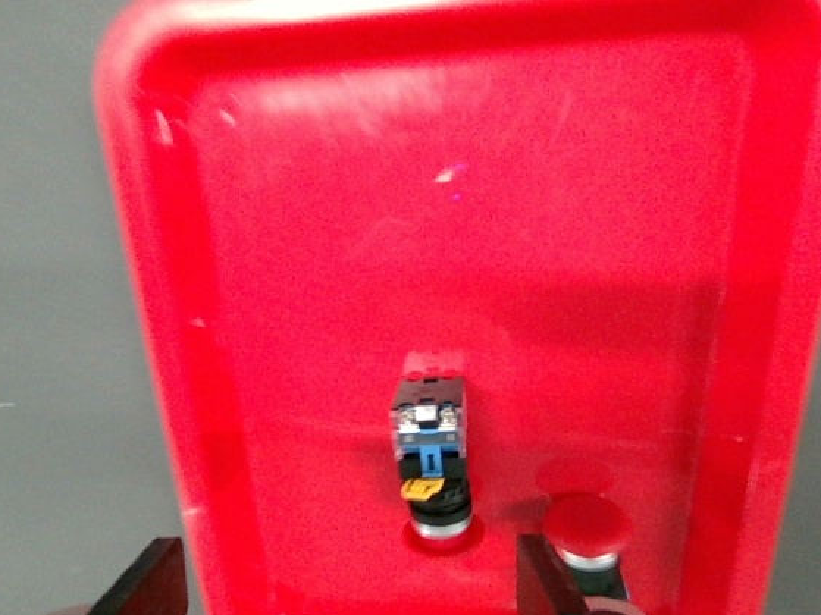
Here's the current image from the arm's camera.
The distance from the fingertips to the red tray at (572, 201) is 16.5 centimetres.
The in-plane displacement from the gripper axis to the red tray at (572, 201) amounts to 8.4 centimetres to the right and 12.0 centimetres up.
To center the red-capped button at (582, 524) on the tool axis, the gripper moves 9.8 centimetres to the right and 2.1 centimetres down.
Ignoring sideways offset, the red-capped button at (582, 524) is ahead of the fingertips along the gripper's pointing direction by 9.2 centimetres.
